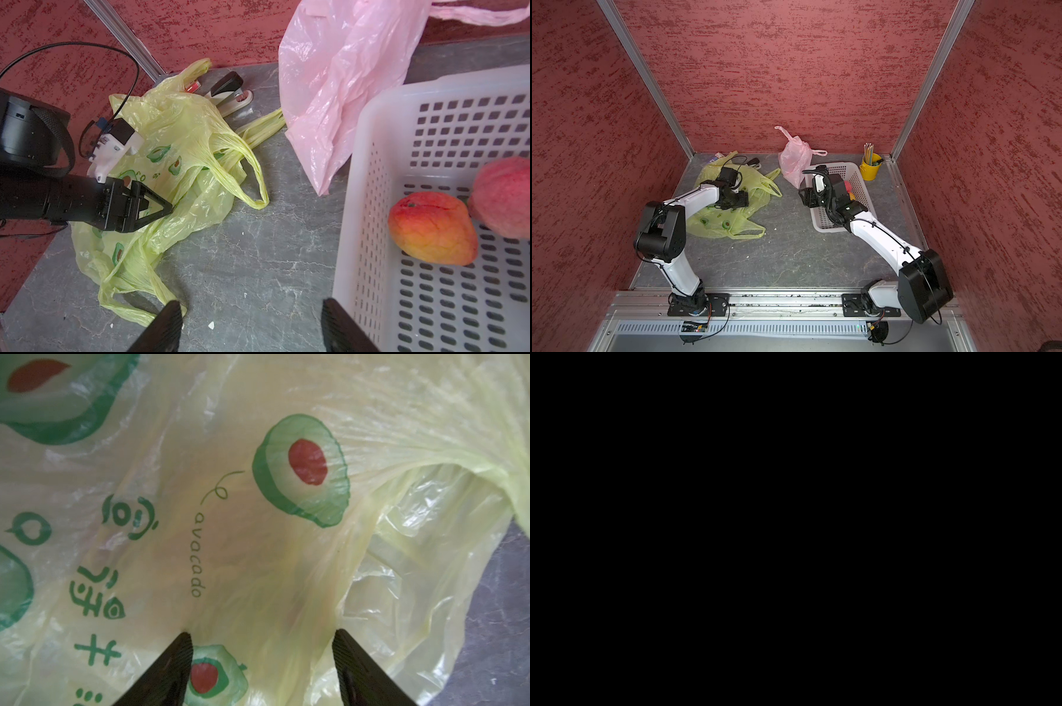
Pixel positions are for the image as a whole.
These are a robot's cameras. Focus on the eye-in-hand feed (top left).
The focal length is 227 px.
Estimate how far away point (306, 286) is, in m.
0.28
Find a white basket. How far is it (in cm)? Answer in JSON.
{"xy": [383, 183], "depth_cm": 24.3}
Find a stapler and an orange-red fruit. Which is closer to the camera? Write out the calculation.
Stapler: at (229, 93), depth ≈ 45.5 cm
Orange-red fruit: at (432, 229), depth ≈ 19.0 cm
Depths: 19.0 < 45.5
Answer: orange-red fruit
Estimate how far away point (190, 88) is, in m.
0.57
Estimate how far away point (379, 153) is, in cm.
23.4
